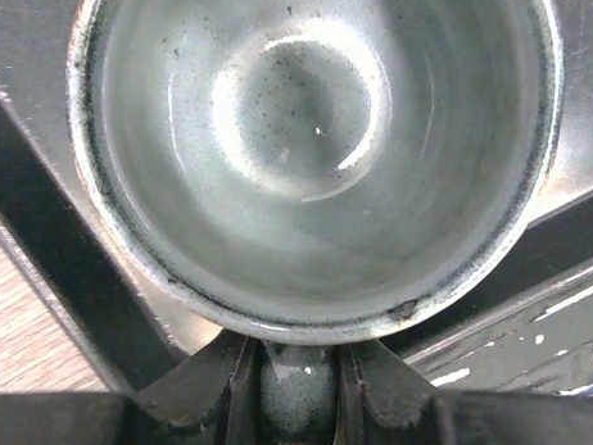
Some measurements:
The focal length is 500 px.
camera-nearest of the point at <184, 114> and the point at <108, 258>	the point at <184, 114>
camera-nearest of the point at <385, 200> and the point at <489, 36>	the point at <489, 36>
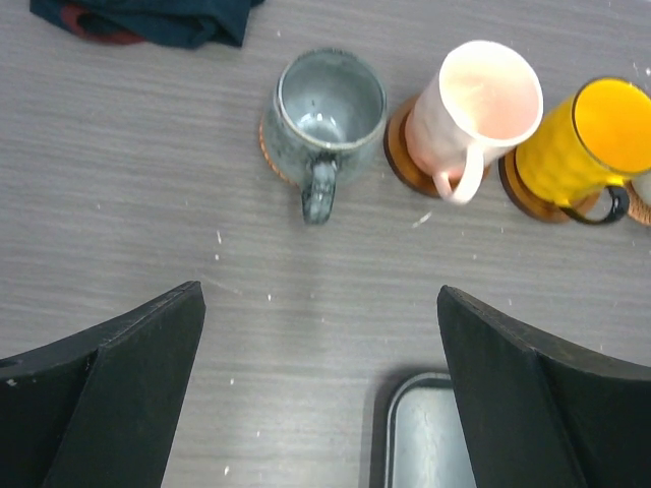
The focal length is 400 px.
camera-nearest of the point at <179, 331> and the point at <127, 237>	the point at <179, 331>
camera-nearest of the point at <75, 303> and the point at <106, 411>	the point at <106, 411>
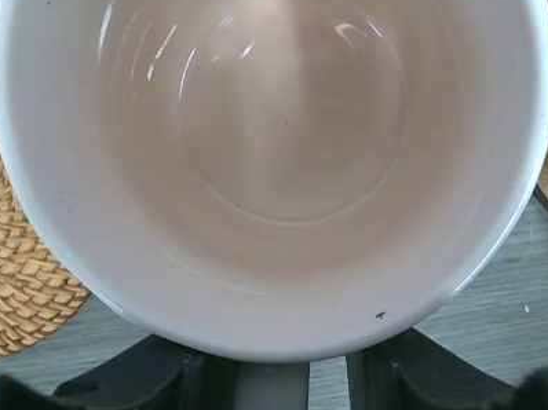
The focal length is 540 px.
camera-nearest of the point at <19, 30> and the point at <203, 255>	the point at <19, 30>
